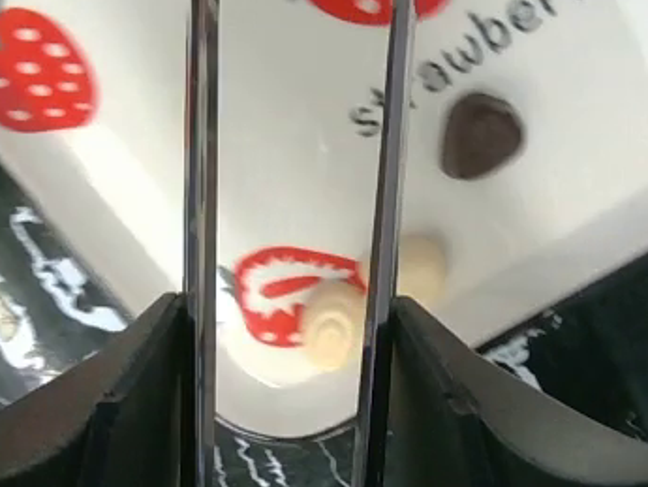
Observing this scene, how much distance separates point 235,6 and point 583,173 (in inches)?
5.69

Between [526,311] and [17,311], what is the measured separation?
0.218 m

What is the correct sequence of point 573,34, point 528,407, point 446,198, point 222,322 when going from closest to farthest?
point 528,407 < point 573,34 < point 446,198 < point 222,322

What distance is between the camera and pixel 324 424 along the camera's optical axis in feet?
1.040

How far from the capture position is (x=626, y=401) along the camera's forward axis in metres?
0.326

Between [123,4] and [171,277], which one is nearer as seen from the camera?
[123,4]

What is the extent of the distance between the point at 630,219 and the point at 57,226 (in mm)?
223

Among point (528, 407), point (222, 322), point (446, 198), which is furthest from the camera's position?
point (222, 322)

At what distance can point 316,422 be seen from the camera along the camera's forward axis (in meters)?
0.317

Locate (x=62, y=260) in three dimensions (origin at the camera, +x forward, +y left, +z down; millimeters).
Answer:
(312, 112, 7)

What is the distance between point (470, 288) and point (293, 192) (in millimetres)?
80

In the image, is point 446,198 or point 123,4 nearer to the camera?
point 123,4

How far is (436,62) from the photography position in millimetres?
270

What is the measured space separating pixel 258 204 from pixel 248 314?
50mm

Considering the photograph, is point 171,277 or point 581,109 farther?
point 171,277

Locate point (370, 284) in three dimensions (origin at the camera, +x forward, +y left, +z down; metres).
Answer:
(0.302, -0.019, 0.017)

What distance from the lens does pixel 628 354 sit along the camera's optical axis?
1.040 feet

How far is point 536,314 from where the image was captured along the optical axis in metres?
0.296

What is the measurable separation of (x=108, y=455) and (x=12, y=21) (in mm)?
234

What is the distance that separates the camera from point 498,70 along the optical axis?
27.0 centimetres

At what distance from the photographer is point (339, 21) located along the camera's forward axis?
0.872 ft

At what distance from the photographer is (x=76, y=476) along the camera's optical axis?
7.3 cm

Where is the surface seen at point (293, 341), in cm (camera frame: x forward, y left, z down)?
(31.5, 1.3, 4.1)
